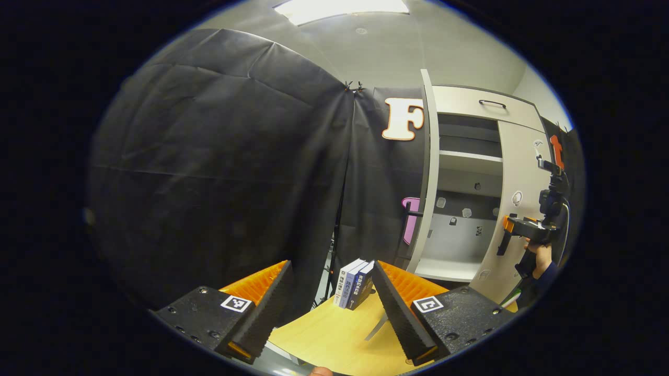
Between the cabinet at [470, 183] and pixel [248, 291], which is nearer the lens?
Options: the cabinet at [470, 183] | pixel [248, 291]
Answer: pixel [248, 291]
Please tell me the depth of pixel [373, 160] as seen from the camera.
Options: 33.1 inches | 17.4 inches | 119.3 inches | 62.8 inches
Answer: 33.1 inches
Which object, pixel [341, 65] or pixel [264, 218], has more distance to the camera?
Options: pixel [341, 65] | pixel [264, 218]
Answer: pixel [341, 65]
